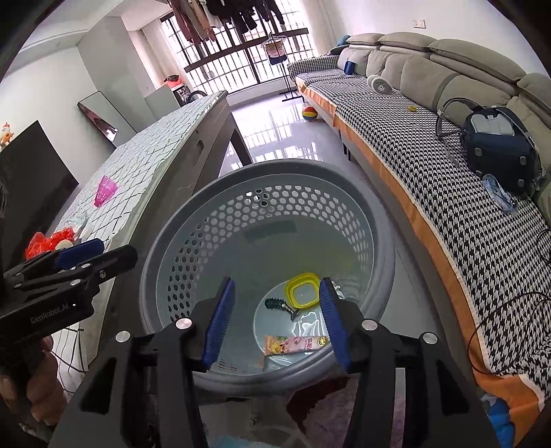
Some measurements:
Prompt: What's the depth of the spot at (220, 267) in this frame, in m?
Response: 0.33 m

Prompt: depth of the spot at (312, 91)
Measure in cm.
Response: 141 cm

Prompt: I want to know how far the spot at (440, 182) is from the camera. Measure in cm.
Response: 47 cm

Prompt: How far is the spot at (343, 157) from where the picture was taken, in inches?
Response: 56 in

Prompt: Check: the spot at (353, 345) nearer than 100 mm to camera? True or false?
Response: True

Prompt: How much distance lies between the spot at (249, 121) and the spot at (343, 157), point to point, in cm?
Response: 169 cm

